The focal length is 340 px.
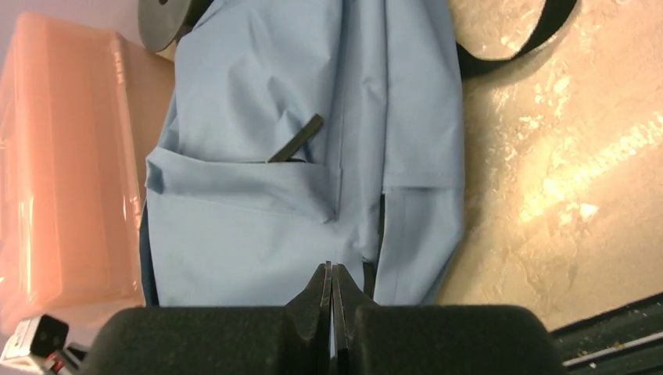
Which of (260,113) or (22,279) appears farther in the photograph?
(22,279)

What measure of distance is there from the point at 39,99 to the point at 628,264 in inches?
23.88

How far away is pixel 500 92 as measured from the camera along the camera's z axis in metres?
0.268

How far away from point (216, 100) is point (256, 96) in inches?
2.09

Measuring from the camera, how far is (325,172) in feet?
0.852

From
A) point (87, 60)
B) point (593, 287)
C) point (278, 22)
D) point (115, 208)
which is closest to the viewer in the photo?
point (593, 287)

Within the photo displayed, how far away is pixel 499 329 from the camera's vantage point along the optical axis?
32 mm

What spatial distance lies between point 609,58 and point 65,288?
529 millimetres

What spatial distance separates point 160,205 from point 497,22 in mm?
361

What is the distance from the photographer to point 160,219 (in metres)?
0.356

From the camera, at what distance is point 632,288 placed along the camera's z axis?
0.214 metres

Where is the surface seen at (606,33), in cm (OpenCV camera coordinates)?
(18.4, -10.8, 22.9)

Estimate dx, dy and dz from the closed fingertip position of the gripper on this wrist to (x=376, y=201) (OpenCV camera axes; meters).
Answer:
(0.031, -0.029, 0.102)

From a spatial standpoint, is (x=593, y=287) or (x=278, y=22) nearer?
(x=593, y=287)

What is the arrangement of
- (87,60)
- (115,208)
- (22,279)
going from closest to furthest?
(22,279), (115,208), (87,60)

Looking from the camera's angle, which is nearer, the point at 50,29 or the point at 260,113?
the point at 260,113

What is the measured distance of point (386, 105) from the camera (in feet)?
0.758

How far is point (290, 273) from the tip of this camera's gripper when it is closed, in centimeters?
13.2

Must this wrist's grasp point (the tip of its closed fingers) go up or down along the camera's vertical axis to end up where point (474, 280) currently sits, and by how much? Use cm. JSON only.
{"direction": "down", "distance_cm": 3.5}

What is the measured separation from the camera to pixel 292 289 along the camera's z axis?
26.9 centimetres

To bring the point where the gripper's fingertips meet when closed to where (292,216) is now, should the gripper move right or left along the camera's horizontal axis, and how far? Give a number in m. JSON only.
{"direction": "left", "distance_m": 0.035}

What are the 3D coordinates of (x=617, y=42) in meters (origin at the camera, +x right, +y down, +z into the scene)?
(0.188, -0.100, 0.225)

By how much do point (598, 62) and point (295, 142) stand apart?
21.7 cm

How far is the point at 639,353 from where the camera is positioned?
0.676 feet

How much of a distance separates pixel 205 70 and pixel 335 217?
0.187 m

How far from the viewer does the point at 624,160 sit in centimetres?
22.0

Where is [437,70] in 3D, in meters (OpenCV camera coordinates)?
(0.066, -0.079, 0.222)
